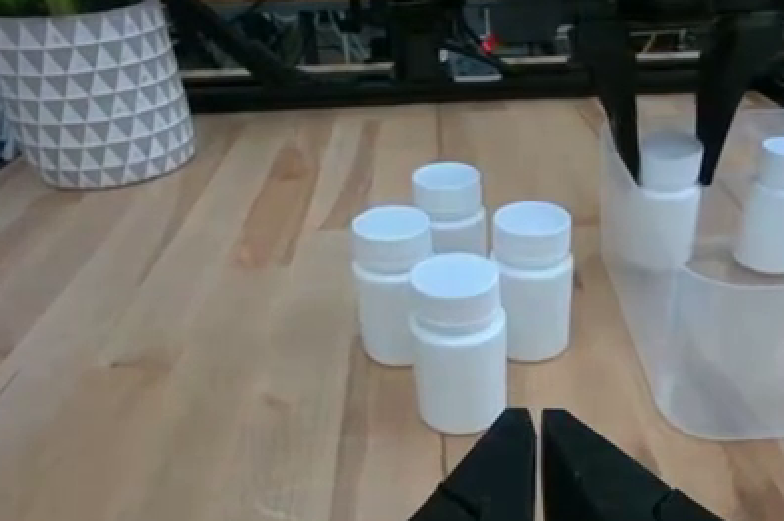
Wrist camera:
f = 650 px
> Which one's closer to the fingers, the outer bottle near [458, 315] or the round cap near [534, 223]?
It's the outer bottle that's closer.
